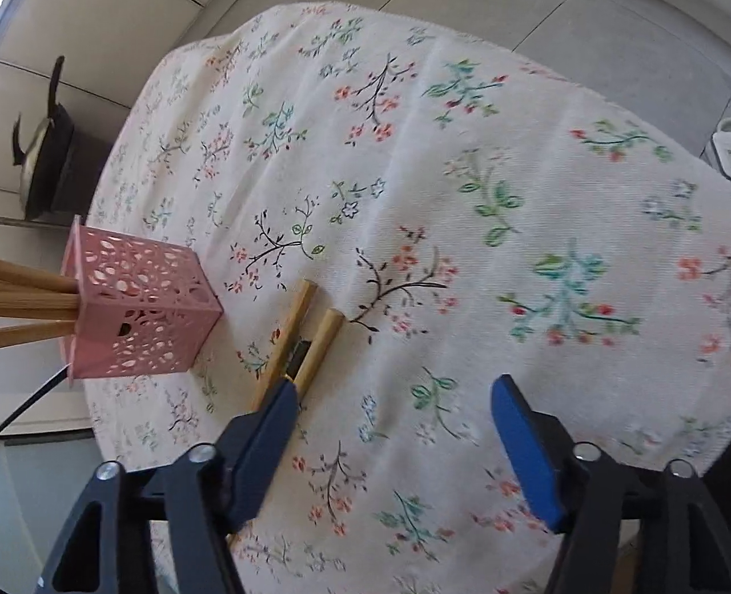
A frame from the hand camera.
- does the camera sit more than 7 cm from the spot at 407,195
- Yes
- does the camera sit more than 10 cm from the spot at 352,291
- Yes
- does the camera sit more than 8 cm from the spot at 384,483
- Yes
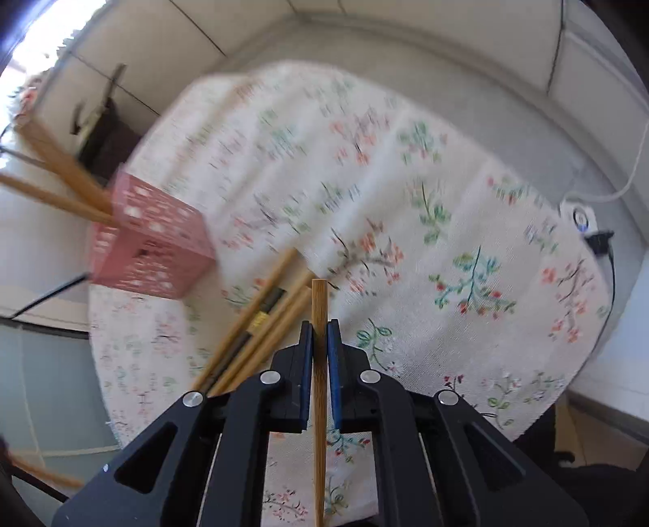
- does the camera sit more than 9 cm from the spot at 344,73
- Yes
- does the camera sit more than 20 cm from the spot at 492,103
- Yes
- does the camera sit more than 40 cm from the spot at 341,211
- No
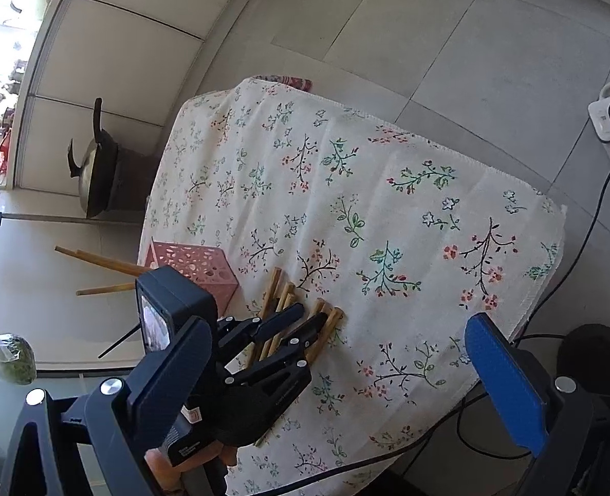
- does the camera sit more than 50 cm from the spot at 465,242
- No
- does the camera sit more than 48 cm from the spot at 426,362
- No
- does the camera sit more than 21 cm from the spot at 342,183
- Yes
